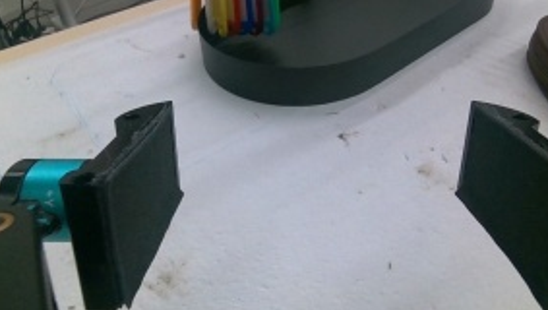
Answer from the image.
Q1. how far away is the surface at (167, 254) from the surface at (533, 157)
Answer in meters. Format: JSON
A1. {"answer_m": 0.165}

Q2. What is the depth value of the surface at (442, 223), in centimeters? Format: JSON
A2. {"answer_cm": 20.4}

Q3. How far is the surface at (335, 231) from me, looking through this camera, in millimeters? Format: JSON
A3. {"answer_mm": 205}

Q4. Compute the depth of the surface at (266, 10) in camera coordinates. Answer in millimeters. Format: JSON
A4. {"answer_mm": 309}

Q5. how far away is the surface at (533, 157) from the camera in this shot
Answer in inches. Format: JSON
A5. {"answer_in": 3.1}

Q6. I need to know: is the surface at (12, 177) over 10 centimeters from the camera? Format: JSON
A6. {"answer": false}

